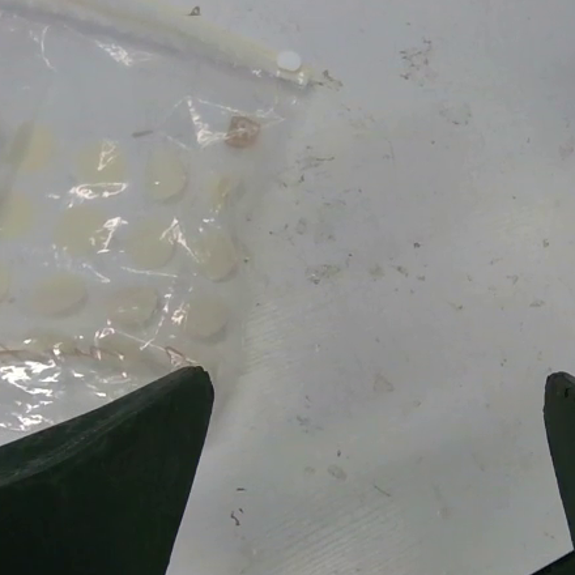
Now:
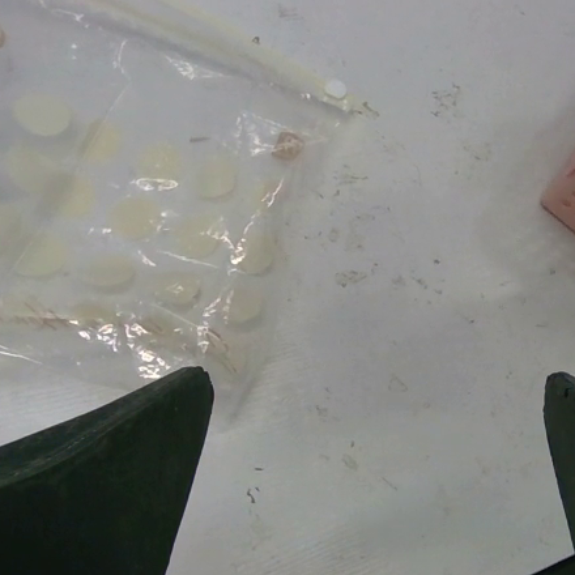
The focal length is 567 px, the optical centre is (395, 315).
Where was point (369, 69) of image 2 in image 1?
[327, 32]
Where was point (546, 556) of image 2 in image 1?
[552, 550]
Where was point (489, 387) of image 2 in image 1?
[482, 377]
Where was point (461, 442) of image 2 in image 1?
[456, 439]
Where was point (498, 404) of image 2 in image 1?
[493, 395]
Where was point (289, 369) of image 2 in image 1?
[264, 379]
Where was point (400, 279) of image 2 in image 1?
[378, 268]
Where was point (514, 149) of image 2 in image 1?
[496, 109]
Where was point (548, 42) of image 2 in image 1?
out of view
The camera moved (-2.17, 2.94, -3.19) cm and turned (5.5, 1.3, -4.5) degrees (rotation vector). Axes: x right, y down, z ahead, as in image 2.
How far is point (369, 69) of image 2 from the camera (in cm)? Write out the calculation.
Same point in image 1: (327, 32)
Lens distortion: small
Without the rotation = (327, 32) rotated by (-5.5, -1.3, 4.5) degrees = (337, 92)
Disparity in x = 337 - 369 = -32 px
Pixels from centre = 337 - 395 = -58 px
Depth = (focal length * move right - pixels from centre * move ahead) / disparity = (567 * (-2.17) - (-58) * (-3.19)) / (-32) = (-1230.39 - 185.02) / (-32) = -1415.41 / (-32) = 44.2 cm
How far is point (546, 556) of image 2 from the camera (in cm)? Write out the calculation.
Same point in image 1: (552, 550)
Lens distortion: small
Without the rotation = (552, 550) rotated by (-5.5, -1.3, 4.5) degrees = (523, 627)
Disparity in y = 627 - 556 = 71 px
Pixels from centre = 627 - 315 = 312 px
Depth = (focal length * move down - pixels from centre * move ahead) / disparity = (567 * 2.94 - 312 * (-3.19)) / 71 = (1666.98 - (-995.28)) / 71 = 2662.26 / 71 = 37.5 cm
